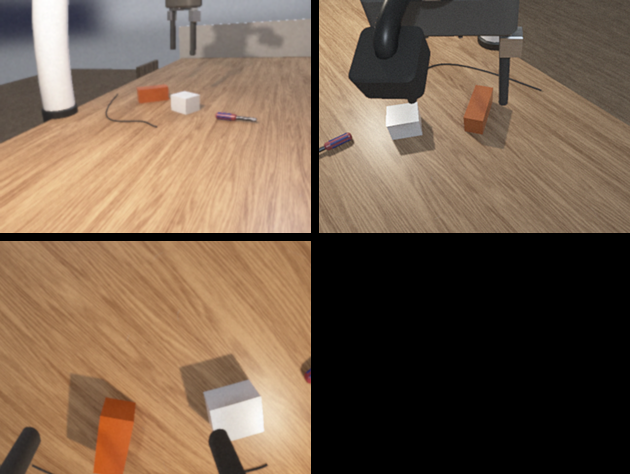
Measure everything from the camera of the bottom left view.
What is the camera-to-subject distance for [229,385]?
29.8 centimetres

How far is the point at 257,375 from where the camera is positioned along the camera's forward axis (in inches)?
11.64

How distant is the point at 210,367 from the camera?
0.290 m

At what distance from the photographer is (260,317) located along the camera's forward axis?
0.271m

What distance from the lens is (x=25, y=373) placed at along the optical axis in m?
0.290

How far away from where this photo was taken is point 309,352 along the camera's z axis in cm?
28.7

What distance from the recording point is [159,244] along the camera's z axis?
0.800 feet

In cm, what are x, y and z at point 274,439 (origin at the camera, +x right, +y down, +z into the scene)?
(15.5, 10.8, 33.1)

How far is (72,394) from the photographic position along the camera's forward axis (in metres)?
0.300

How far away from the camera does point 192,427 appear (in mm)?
319
